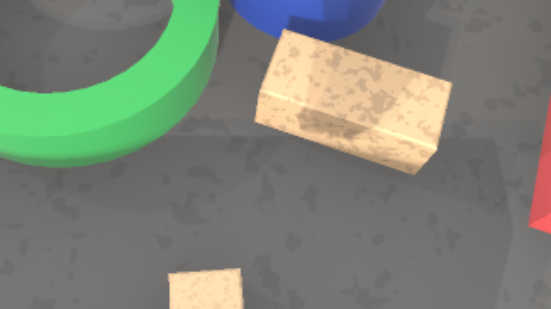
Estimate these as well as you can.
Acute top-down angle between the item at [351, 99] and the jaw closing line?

around 19°

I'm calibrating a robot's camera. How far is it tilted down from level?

around 66°

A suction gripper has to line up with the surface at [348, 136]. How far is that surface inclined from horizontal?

around 90°

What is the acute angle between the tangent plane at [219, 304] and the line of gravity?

around 90°

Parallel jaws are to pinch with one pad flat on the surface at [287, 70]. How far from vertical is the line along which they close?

around 0°

